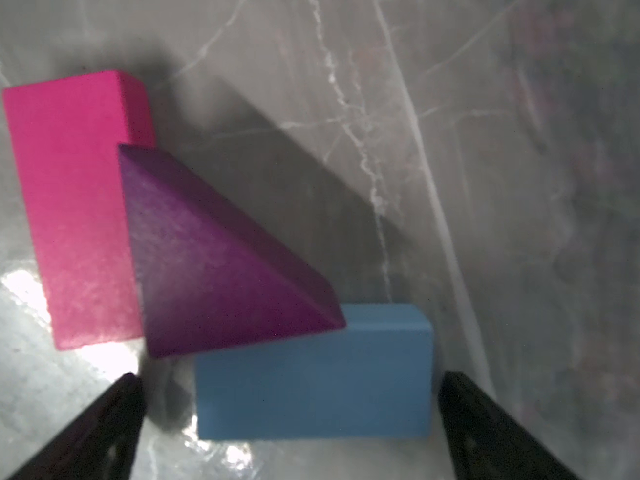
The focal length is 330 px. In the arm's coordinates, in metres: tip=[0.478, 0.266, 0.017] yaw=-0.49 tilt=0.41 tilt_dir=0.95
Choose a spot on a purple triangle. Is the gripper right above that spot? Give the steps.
Purple triangle: at (228, 290)
Where the gripper would land: (290, 398)
Error right in the image ~ -0.015 m
Error up in the image ~ 0.039 m
Image right, in the arm's axes = (cos(yaw), sin(yaw)) = (cos(-0.49), sin(-0.49)) = (0.882, -0.471)
Image up, in the arm's axes = (-sin(yaw), cos(yaw)) = (0.471, 0.882)
Move = error right * image right + error up * image up = -0.015 * (0.882, -0.471) + 0.039 * (0.471, 0.882) = (0.005, 0.041) m
New position = tip + move = (0.478, 0.266) + (0.005, 0.041) = (0.483, 0.307) m
Length of the move = sqrt(0.005**2 + 0.041**2) = 0.041 m
Lined up (within 0.02 m)? 0.041 >= 0.02, so no
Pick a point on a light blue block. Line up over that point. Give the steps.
Light blue block: at (345, 383)
Where the gripper would land: (290, 398)
Error right in the image ~ 0.013 m
Error up in the image ~ 0.012 m
Image right, in the arm's axes = (cos(yaw), sin(yaw)) = (cos(-0.49), sin(-0.49)) = (0.882, -0.471)
Image up, in the arm's axes = (-sin(yaw), cos(yaw)) = (0.471, 0.882)
Move = error right * image right + error up * image up = 0.013 * (0.882, -0.471) + 0.012 * (0.471, 0.882) = (0.017, 0.004) m
New position = tip + move = (0.478, 0.266) + (0.017, 0.004) = (0.495, 0.270) m
Length of the move = sqrt(0.017**2 + 0.004**2) = 0.017 m
Lined up already (within 0.02 m)? 0.017 < 0.02, so yes
